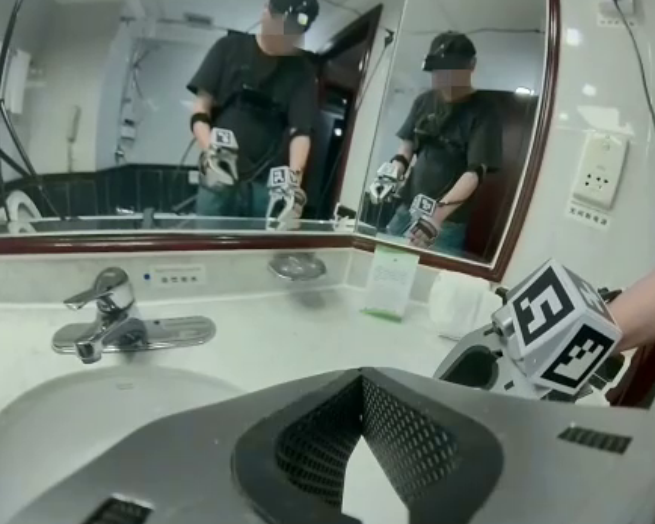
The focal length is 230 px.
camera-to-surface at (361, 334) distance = 0.41 m
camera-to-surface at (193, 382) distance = 0.28 m
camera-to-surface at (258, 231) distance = 0.43 m
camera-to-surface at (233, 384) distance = 0.28 m
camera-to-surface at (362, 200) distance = 0.49 m
